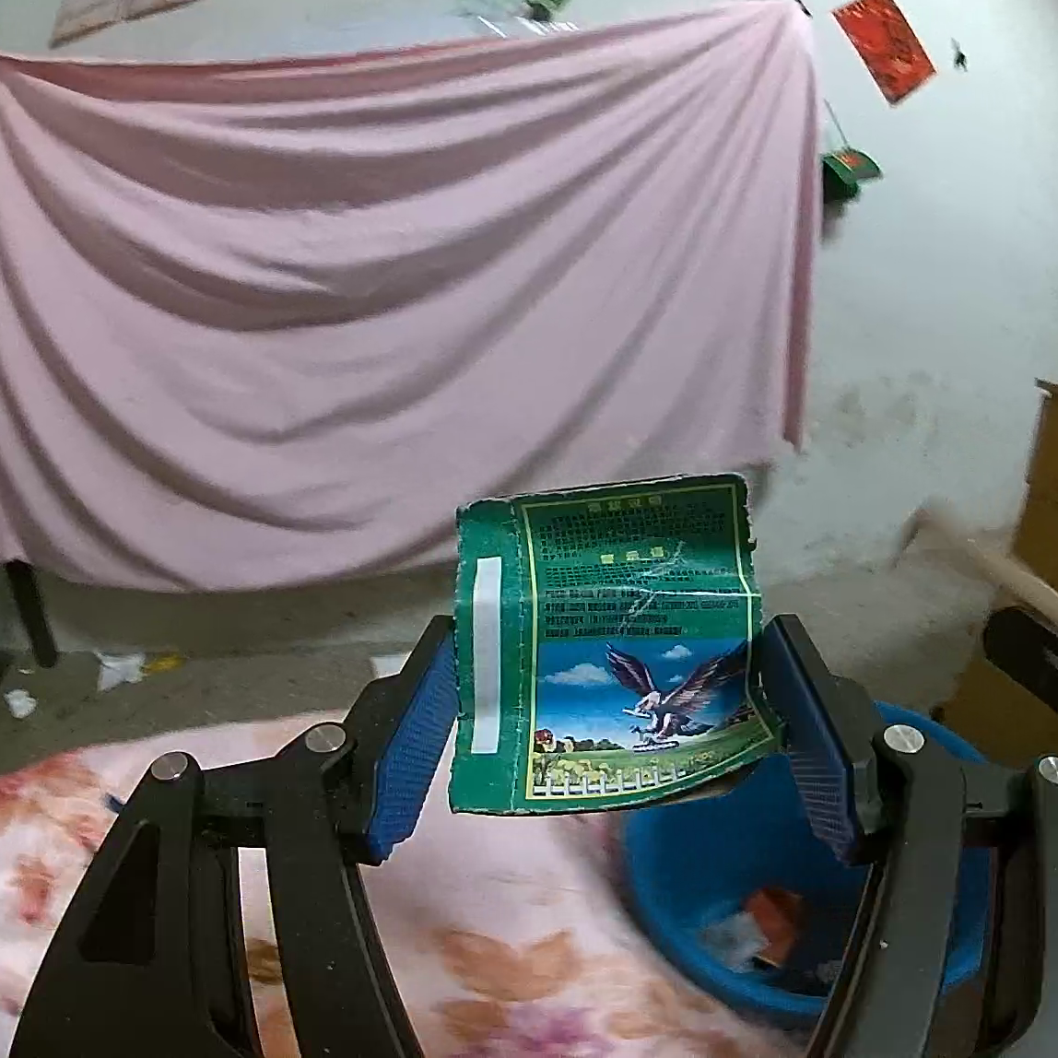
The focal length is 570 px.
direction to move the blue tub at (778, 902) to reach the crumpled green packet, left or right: left
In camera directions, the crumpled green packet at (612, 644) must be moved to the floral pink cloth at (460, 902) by 0.064 m to the left, 0.151 m down and 0.089 m forward.
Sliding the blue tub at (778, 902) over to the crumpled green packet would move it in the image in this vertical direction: up.
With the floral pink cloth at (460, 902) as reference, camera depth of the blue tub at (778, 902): farther.
